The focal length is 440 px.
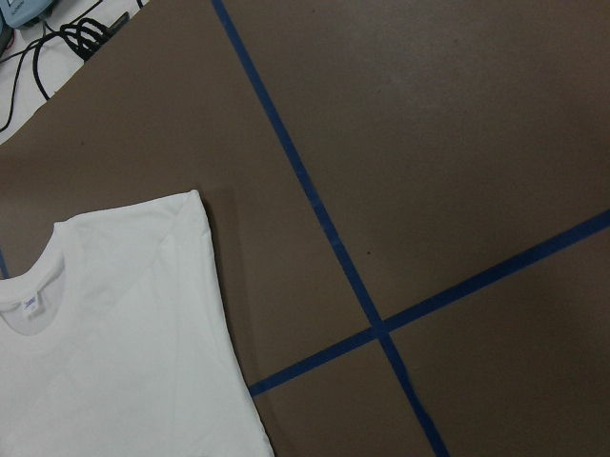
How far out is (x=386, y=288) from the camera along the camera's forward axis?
349 mm

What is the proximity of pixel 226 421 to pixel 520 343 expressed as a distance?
0.835 ft

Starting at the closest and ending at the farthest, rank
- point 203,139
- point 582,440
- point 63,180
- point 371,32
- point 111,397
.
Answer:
point 582,440 → point 371,32 → point 203,139 → point 111,397 → point 63,180

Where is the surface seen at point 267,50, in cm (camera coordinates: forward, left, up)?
(40.4, 3.6, 16.2)

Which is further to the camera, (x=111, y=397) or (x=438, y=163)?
(x=111, y=397)

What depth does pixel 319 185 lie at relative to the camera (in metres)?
0.376

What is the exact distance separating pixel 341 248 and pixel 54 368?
0.371 metres

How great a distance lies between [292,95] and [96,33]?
33.5 cm

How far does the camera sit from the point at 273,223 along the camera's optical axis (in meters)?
0.393

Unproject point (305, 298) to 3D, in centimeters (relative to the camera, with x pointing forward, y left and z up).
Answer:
(37.6, 0.1, -6.1)

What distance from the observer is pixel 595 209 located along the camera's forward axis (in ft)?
0.966

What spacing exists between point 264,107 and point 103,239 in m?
0.230

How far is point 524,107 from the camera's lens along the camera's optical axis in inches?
12.39

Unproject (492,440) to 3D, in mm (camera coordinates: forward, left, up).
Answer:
(313, -133, -152)

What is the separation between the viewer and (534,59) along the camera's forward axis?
0.313m

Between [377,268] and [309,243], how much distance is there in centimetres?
6.3

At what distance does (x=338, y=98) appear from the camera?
1.224 feet

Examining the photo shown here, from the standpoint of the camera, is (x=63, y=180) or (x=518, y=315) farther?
(x=63, y=180)

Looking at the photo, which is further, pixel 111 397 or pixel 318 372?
pixel 111 397

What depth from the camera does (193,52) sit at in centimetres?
43.9

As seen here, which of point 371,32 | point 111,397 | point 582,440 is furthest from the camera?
point 111,397

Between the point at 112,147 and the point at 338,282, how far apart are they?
0.963 feet

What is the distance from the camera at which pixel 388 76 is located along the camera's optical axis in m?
0.356
